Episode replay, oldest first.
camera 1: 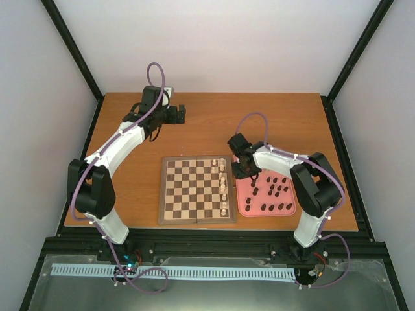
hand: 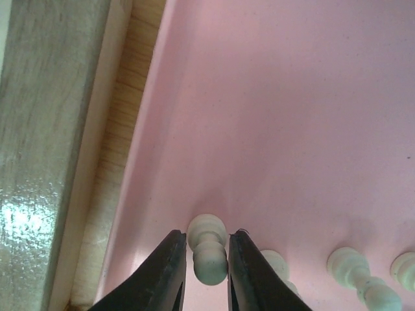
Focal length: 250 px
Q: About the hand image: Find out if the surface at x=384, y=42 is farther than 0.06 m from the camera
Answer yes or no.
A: yes
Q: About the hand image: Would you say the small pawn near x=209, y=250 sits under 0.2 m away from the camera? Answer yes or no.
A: yes
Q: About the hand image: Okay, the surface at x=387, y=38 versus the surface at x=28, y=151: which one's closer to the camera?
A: the surface at x=28, y=151
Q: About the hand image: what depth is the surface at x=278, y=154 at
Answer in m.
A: 0.100 m
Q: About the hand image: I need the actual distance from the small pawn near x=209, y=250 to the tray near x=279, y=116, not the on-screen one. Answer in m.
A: 0.055 m
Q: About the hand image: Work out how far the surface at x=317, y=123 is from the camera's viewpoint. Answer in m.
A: 0.099 m
